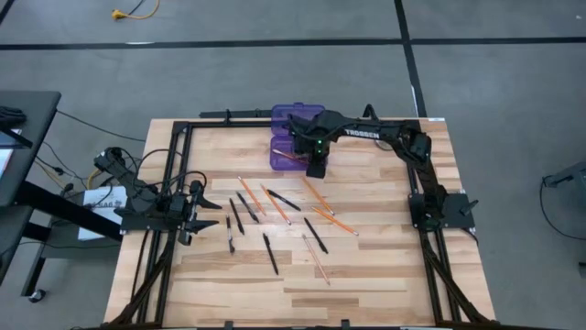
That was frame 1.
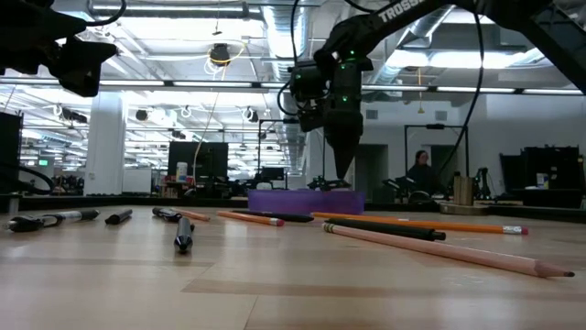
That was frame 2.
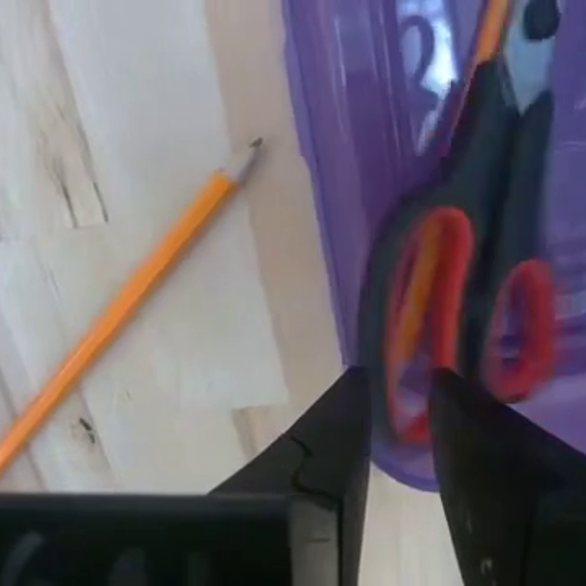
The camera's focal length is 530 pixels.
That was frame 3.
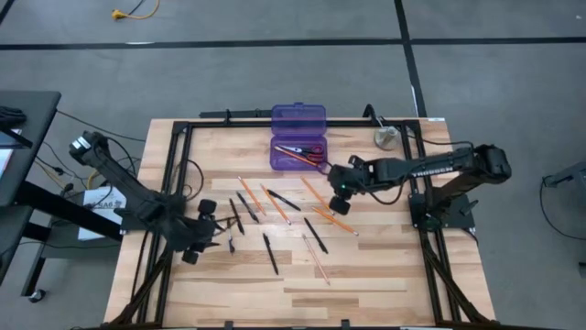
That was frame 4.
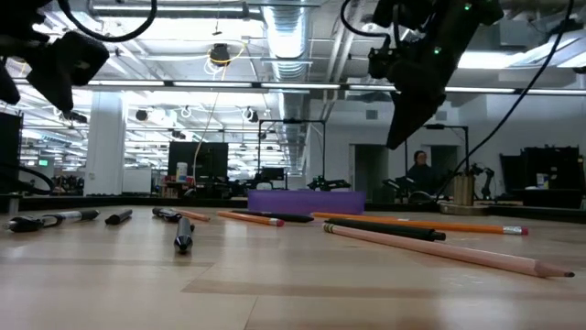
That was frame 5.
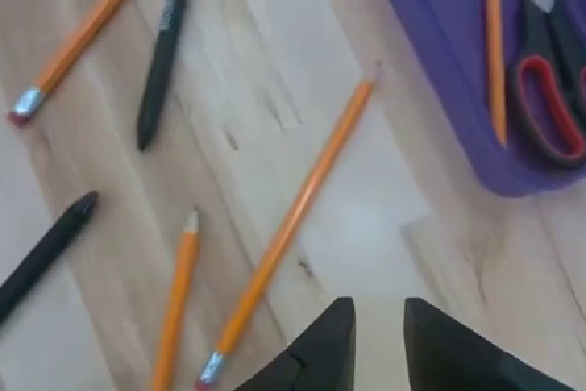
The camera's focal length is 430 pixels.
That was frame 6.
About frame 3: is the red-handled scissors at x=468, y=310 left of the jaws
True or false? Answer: false
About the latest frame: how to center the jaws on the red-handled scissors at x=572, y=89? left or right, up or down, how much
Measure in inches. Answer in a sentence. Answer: For a straight-on approach to the red-handled scissors at x=572, y=89, shift the end effector 4.7 inches to the right and 2.0 inches up.
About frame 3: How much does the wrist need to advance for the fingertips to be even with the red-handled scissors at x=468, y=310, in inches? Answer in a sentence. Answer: Ignoring sideways offset, the red-handled scissors at x=468, y=310 are ahead of the fingertips along the approach axis by 1.9 inches.
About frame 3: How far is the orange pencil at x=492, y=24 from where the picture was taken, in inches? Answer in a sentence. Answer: Measured from the camera, the orange pencil at x=492, y=24 is 5.7 inches away.
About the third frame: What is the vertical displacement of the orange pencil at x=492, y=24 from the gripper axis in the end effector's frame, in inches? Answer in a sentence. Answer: The up/down offset of the orange pencil at x=492, y=24 from the tool axis, in the gripper's own frame, is 2.9 inches up.
